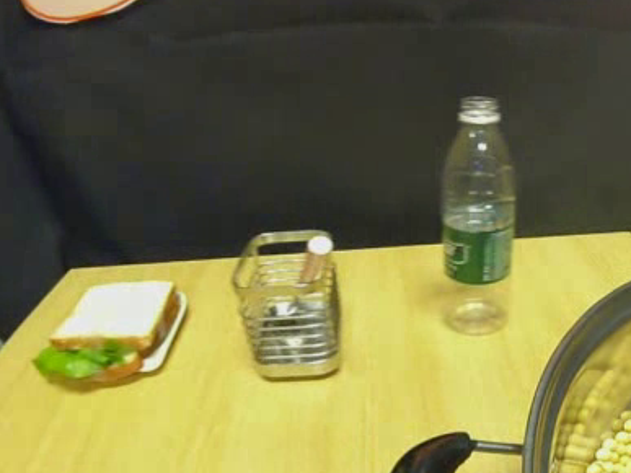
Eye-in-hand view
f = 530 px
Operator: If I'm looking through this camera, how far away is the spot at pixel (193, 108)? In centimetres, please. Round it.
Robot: 70 centimetres
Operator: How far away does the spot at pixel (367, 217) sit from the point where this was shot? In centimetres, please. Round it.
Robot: 76 centimetres
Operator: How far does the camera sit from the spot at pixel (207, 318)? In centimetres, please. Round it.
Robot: 55 centimetres
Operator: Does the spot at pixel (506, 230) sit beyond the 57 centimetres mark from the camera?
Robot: No
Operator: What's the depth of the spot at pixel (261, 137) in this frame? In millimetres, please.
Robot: 709 millimetres
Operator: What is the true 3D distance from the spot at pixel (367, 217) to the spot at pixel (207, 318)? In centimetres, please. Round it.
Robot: 31 centimetres
